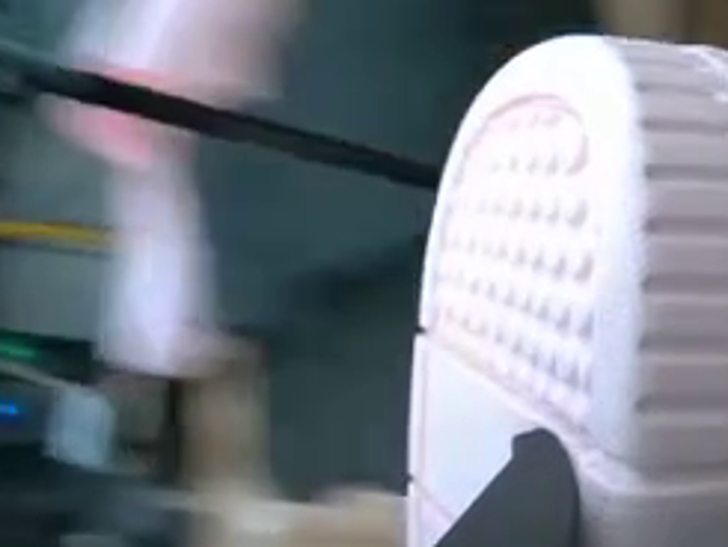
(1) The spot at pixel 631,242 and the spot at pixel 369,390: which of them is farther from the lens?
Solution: The spot at pixel 369,390 is the more distant one.
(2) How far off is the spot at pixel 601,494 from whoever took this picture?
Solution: The camera is 8.9 cm from the spot at pixel 601,494.
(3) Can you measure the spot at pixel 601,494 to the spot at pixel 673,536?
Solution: roughly 0.8 cm
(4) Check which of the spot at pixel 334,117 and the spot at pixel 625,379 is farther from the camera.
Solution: the spot at pixel 334,117
